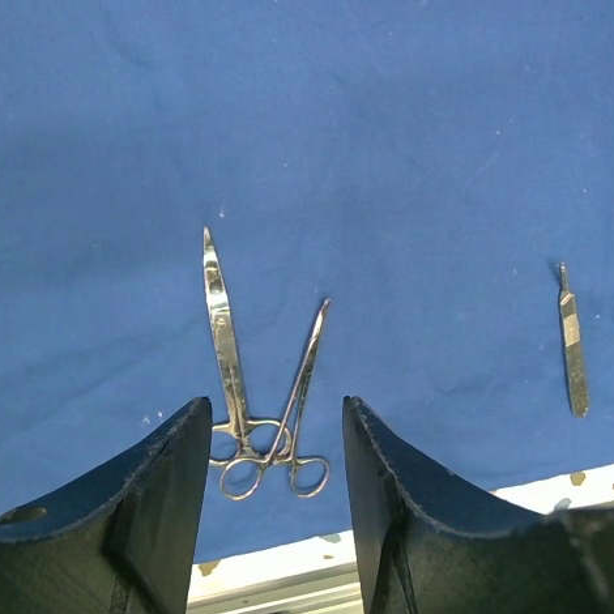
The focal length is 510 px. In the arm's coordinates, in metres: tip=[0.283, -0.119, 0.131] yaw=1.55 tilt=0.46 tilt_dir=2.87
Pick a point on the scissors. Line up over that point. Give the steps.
Scissors: pixel (241, 423)
Going straight down, the gripper lands at: (258, 277)
Error right in the image ≈ -0.012 m
Error up in the image ≈ -0.086 m
Image right, in the arm's axes = (cos(yaw), sin(yaw)) = (cos(1.55), sin(1.55)) = (0.021, 1.000)
Image up, in the arm's axes = (-sin(yaw), cos(yaw)) = (-1.000, 0.021)
Move = error right · image right + error up · image up = -0.012 · (0.021, 1.000) + (-0.086) · (-1.000, 0.021) = (0.086, -0.014) m
New position = tip + move = (0.283, -0.119) + (0.086, -0.014) = (0.369, -0.133) m
Length of the move = √(0.086² + (-0.014)²) = 0.087 m
Lined up before the move (within 0.02 m)? 0.087 ≥ 0.02, so no
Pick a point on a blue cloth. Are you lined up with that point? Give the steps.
Blue cloth: pixel (392, 157)
Going straight down, the gripper lands at: (258, 277)
Error right in the image ≈ 0.064 m
Error up in the image ≈ 0.057 m
Image right, in the arm's axes = (cos(yaw), sin(yaw)) = (cos(1.55), sin(1.55)) = (0.021, 1.000)
Image up, in the arm's axes = (-sin(yaw), cos(yaw)) = (-1.000, 0.021)
Move = error right · image right + error up · image up = 0.064 · (0.021, 1.000) + 0.057 · (-1.000, 0.021) = (-0.056, 0.065) m
New position = tip + move = (0.283, -0.119) + (-0.056, 0.065) = (0.227, -0.054) m
Length of the move = √((-0.056)² + 0.065²) = 0.086 m
Lined up (within 0.02 m)? 0.086 ≥ 0.02, so no
